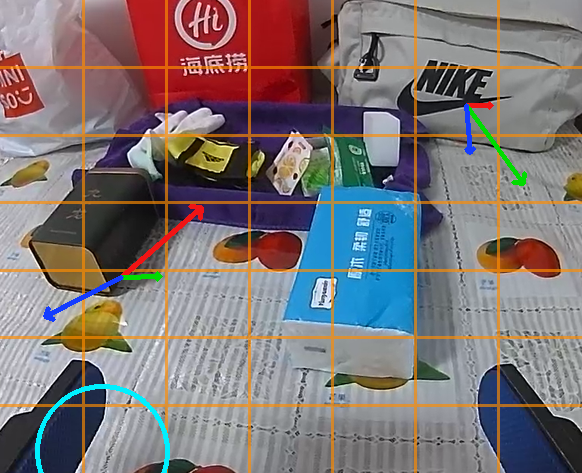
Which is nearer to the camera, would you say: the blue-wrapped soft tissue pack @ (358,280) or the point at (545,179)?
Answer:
The blue-wrapped soft tissue pack @ (358,280).
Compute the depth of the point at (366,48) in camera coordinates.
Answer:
57.1 centimetres.
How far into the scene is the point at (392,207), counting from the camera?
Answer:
37.7 centimetres.
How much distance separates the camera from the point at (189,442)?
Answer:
29.3 centimetres.
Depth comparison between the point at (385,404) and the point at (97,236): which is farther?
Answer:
The point at (97,236).
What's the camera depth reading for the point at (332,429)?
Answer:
29.4 centimetres.
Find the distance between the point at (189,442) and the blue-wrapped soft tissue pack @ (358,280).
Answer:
16.3 centimetres.
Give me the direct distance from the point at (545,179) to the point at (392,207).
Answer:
25.5 centimetres.
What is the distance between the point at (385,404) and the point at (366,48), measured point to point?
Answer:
45.2 centimetres.
